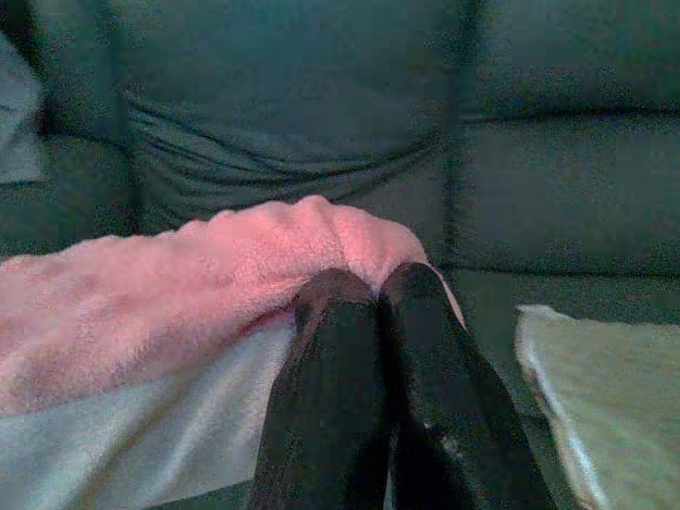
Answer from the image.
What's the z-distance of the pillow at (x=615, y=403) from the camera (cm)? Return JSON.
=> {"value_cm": 38.4}
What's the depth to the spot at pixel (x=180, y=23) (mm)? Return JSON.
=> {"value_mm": 547}
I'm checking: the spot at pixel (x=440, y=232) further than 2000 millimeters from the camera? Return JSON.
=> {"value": false}
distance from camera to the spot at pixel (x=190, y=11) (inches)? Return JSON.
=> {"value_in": 21.2}
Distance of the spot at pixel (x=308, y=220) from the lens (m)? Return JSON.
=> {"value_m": 0.109}
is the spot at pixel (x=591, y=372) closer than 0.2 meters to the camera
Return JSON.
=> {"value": false}
